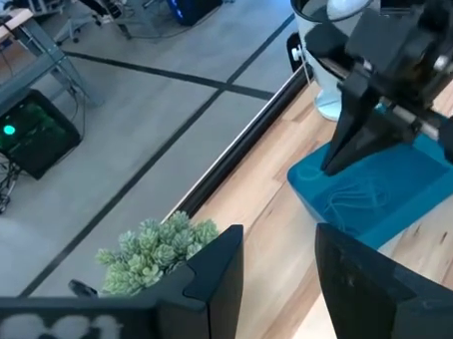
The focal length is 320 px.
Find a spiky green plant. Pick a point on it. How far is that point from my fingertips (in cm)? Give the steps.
Where the fingertips would meet: pixel (282, 239), depth: about 11.0 cm
Spiky green plant: pixel (158, 248), depth: about 30.2 cm
Forward = object depth - fingertip depth = 30.2 - 11.0 = 19.2 cm
Right of the fingertips: about -9.9 cm
Down from the fingertips: about 4.2 cm
Straight-line distance = sqrt(forward^2 + right^2 + down^2) = sqrt(19.2^2 + (-9.9)^2 + 4.2^2) = 22.0 cm
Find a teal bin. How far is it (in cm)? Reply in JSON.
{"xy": [371, 199], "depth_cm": 34.5}
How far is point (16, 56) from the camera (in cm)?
289.2
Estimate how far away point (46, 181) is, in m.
2.432
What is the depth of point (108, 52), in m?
3.644
